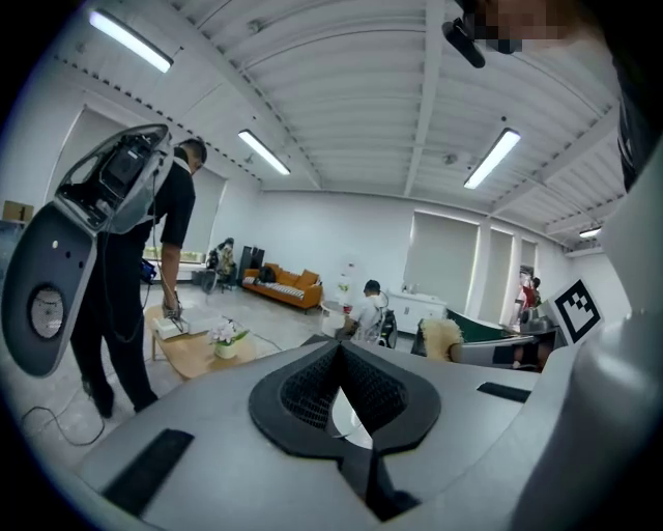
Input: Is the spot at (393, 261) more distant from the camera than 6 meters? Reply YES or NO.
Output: NO
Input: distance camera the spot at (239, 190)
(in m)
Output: Roughly 3.407 meters
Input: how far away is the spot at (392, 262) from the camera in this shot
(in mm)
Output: Roughly 3097 millimeters
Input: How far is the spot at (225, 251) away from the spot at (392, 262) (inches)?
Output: Roughly 130.8 inches
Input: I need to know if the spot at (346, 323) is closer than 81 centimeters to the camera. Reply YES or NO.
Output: NO
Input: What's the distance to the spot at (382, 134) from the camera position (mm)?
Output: Roughly 1733 millimeters
